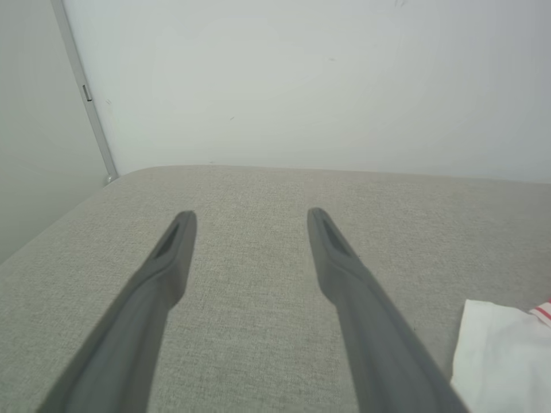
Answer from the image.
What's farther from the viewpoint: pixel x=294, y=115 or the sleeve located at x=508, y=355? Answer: pixel x=294, y=115
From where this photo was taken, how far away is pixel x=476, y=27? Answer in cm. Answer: about 48.4 cm
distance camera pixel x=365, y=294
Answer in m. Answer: about 0.071 m
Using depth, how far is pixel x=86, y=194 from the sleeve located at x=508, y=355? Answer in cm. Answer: about 78.5 cm
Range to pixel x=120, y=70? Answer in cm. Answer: about 60.7 cm
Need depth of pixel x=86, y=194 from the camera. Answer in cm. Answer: about 65.8 cm
